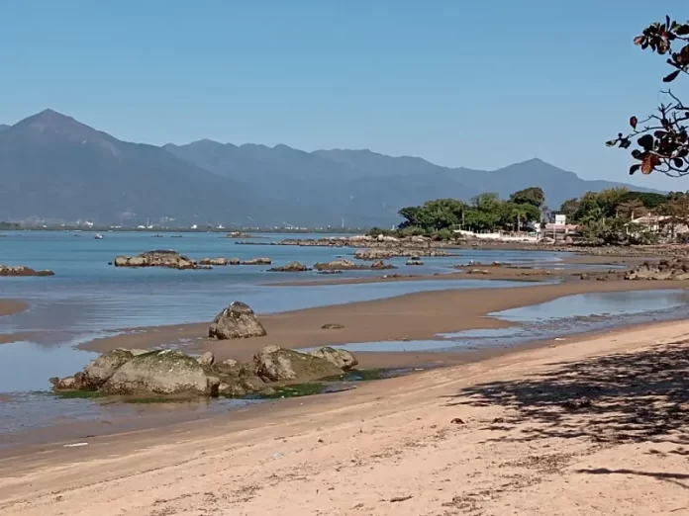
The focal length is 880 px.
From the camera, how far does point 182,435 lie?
12.1 m

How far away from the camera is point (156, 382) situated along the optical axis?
51.0 feet

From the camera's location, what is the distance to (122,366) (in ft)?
52.2

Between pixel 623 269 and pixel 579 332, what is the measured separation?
46.9 m

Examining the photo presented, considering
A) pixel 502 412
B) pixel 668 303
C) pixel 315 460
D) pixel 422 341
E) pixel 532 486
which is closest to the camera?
pixel 532 486

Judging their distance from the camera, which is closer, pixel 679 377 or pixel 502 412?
pixel 502 412

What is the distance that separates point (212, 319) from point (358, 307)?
7091mm

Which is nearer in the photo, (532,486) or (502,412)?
(532,486)

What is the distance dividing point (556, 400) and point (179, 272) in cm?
5850

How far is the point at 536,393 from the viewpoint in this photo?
1234cm

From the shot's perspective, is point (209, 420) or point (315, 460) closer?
point (315, 460)

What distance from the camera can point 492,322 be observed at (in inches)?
1139

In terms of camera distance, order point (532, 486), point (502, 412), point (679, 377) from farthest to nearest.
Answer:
point (679, 377)
point (502, 412)
point (532, 486)

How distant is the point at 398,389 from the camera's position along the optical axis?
49.0ft

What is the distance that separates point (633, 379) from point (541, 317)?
57.8 ft

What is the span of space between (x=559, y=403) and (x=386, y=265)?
67.0 meters

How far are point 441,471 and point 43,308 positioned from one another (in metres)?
29.7

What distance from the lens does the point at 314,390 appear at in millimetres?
16078

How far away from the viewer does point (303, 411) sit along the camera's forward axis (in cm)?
1346

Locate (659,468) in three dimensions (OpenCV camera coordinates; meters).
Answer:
(2.65, 1.77, 7.44)

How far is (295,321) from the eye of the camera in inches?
1150

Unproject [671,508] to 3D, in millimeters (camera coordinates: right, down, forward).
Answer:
(2350, 1802, 6352)

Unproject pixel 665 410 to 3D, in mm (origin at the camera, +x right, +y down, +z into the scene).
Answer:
(3661, 1743, 10078)
